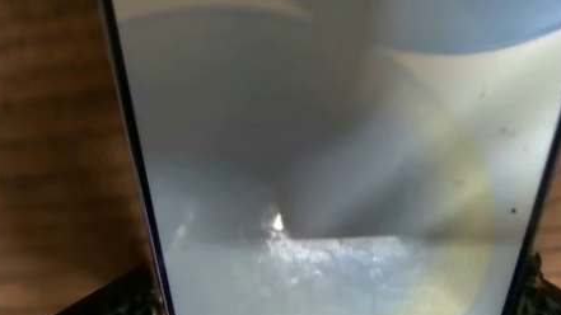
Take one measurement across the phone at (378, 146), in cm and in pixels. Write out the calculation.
True size: about 8.1 cm
Opposite edges: (130, 146), (560, 146)
Apparent size = 560 - 130 = 430 px
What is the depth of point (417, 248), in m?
0.086
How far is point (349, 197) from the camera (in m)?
0.081
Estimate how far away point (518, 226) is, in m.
0.085
